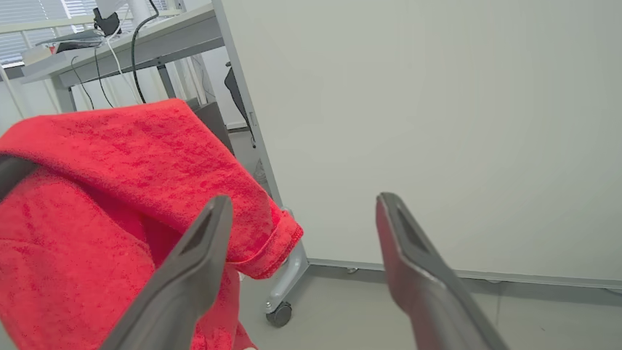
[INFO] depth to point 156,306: 71 mm.
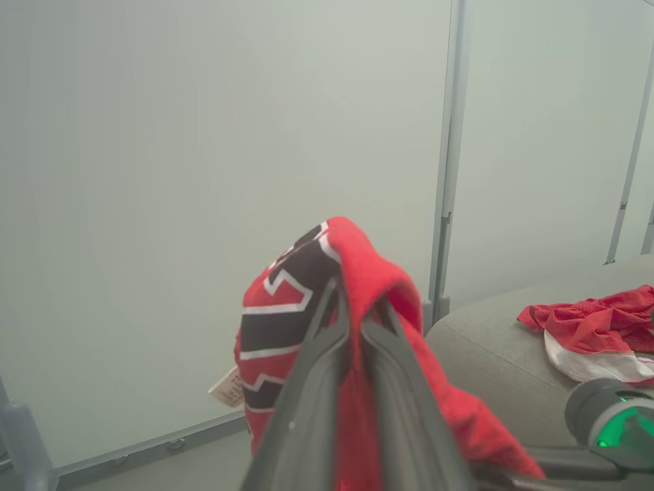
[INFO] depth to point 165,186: 602 mm.
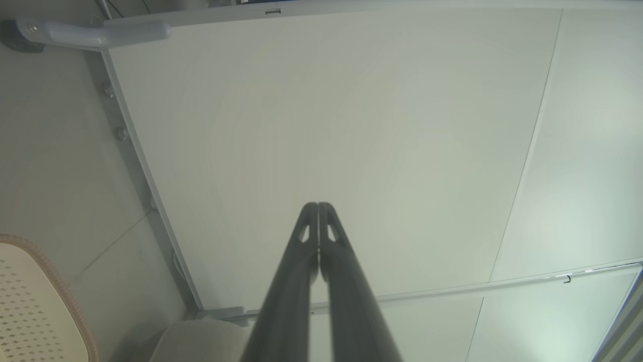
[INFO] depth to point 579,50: 601 mm.
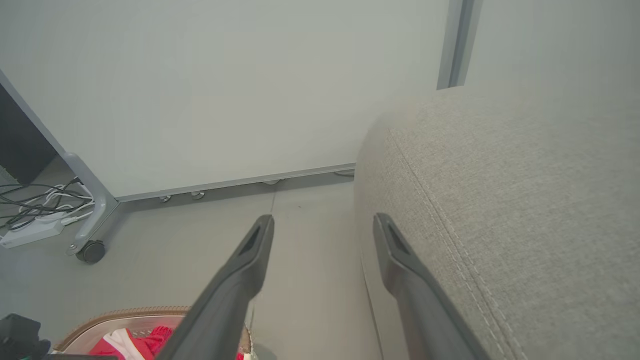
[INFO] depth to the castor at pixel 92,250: 623 mm.
